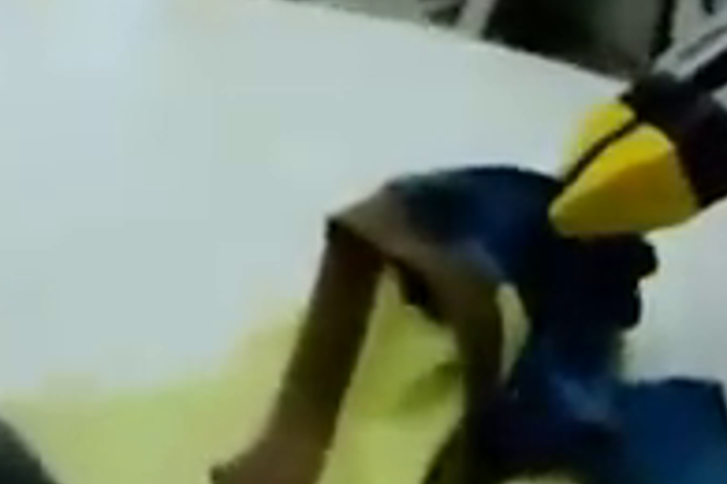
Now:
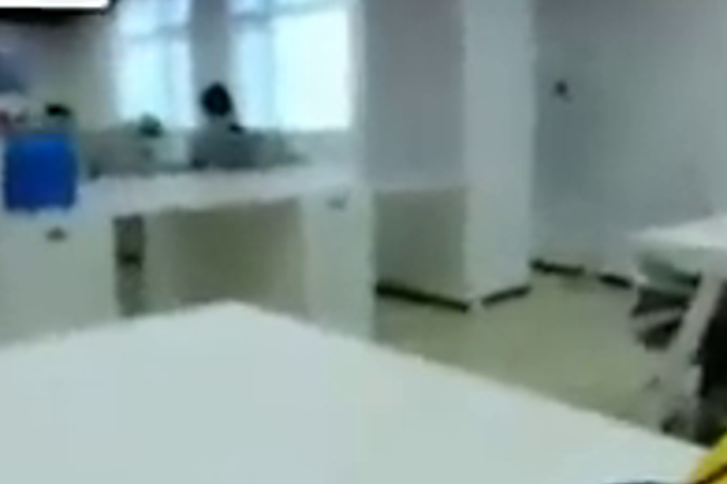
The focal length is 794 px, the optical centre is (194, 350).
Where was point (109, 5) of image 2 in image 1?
out of view
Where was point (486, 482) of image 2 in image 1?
[188, 43]
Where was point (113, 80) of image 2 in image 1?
out of view
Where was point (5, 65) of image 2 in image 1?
out of view
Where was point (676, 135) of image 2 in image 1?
out of view
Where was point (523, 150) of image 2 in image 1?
out of view
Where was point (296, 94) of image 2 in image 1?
out of view
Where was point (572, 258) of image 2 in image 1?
out of view
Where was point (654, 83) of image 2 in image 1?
out of view
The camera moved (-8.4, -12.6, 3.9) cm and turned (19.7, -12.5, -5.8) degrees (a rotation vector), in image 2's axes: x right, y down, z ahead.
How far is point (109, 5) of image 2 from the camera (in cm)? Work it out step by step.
Same point in image 1: out of view, so can't triangulate
Estimated depth ≈ 583.0 cm
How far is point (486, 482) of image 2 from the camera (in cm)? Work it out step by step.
Same point in image 1: (188, 43)
Lens distortion: too large to triangulate
Estimated depth ≈ 58.2 cm
